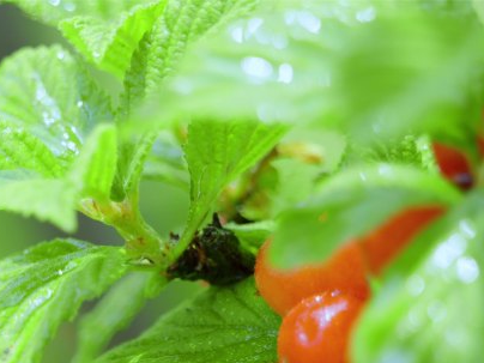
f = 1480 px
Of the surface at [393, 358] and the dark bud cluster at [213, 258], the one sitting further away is the dark bud cluster at [213, 258].
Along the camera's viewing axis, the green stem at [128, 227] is sixteen centimetres out.
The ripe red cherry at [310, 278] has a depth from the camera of fifteen centimetres.
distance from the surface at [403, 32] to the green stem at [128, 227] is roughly five centimetres
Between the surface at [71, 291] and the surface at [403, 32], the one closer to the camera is the surface at [403, 32].
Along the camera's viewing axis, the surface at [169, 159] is nineteen centimetres out.
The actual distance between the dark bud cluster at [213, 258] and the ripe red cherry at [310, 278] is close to two centimetres.
